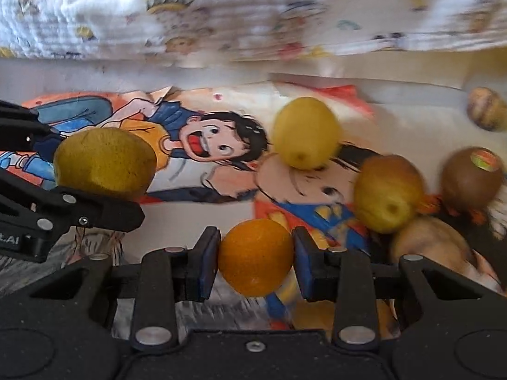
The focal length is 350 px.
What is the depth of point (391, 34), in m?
0.309
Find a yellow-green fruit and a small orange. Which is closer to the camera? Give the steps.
Yellow-green fruit: at (307, 132), depth ~ 25.4 cm
Small orange: at (255, 254), depth ~ 12.7 cm
Depths: 12.7 < 25.4
Closer: small orange
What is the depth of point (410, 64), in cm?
35.2
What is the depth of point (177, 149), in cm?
28.9
